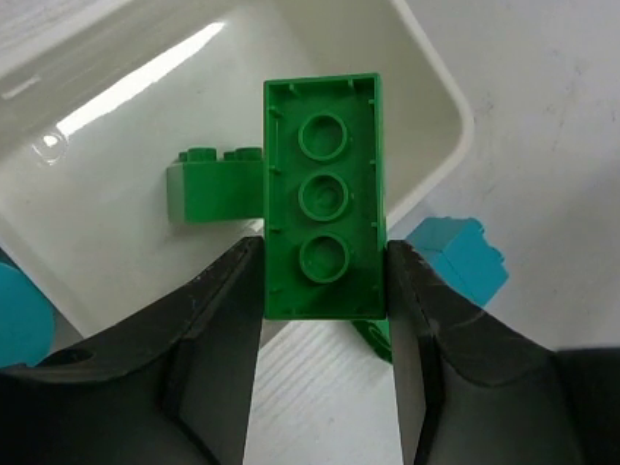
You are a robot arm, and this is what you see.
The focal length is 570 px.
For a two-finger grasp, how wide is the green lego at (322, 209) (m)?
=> 0.031m
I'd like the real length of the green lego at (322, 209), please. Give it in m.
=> 0.063m
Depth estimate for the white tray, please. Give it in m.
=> 0.188m
